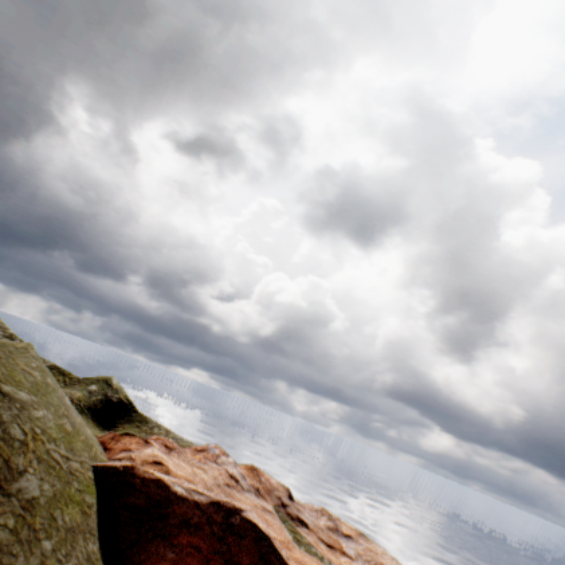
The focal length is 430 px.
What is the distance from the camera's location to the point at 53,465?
75.1 feet

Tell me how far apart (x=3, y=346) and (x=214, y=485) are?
18233 millimetres

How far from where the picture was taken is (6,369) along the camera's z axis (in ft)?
82.1

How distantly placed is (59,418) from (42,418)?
1.62 meters

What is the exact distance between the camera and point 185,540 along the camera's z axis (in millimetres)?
25182

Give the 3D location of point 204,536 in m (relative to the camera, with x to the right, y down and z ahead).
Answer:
(-4.75, 14.51, 25.73)

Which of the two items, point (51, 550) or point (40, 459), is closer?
point (51, 550)

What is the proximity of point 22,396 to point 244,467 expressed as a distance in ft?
80.8

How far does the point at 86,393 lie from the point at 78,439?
19.6 meters

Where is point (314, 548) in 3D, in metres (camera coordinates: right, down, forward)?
(2.39, 23.29, 40.64)

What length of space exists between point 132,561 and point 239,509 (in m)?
6.47

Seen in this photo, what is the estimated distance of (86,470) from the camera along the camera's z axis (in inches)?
995

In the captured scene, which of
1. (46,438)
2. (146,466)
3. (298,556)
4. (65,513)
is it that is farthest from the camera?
(298,556)

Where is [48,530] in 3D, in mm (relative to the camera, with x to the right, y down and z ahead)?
(-11184, 11659, 20233)

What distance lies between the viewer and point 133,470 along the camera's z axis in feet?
86.4

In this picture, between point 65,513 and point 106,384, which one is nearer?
point 65,513

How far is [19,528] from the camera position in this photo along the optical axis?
1906 cm

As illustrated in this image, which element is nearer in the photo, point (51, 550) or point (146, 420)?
point (51, 550)

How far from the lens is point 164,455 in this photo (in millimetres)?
31588

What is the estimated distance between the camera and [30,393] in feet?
82.2

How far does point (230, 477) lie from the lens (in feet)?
120

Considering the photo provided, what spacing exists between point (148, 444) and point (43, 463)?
1020cm

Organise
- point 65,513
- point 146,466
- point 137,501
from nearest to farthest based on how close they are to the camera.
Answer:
point 65,513
point 137,501
point 146,466
